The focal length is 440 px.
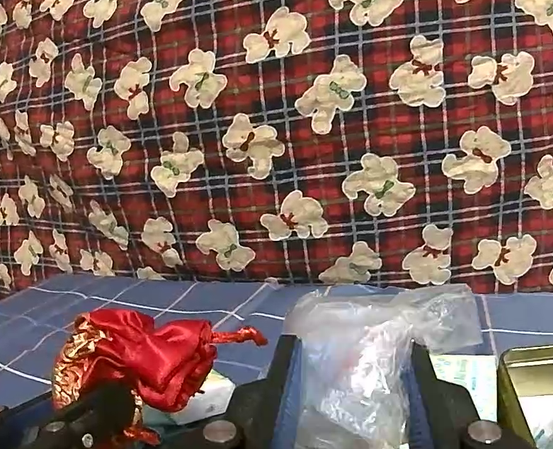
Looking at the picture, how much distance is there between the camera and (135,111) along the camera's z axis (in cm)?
51.7

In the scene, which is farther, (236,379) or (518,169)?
(518,169)

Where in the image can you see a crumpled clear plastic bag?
(364, 372)

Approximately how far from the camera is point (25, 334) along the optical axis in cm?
43.0

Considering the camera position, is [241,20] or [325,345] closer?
[325,345]

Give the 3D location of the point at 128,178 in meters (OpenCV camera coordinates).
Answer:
(-0.196, -0.060, 0.550)

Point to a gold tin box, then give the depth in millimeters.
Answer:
(534, 365), 230 millimeters

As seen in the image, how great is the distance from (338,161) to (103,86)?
329 mm

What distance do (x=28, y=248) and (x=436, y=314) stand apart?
2.531 ft

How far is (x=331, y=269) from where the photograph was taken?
508 mm

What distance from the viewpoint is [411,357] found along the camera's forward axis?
11.0 centimetres

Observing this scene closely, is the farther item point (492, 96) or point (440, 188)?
point (440, 188)

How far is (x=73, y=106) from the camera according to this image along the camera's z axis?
555 millimetres

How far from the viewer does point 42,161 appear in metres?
0.601

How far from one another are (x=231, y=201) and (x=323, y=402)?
16.09 inches

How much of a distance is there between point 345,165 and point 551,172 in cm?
23.1

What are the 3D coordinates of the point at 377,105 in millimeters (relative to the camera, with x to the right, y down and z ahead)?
(103, -125, 435)

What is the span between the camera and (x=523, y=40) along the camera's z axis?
1.226ft

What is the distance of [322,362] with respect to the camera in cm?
12.3
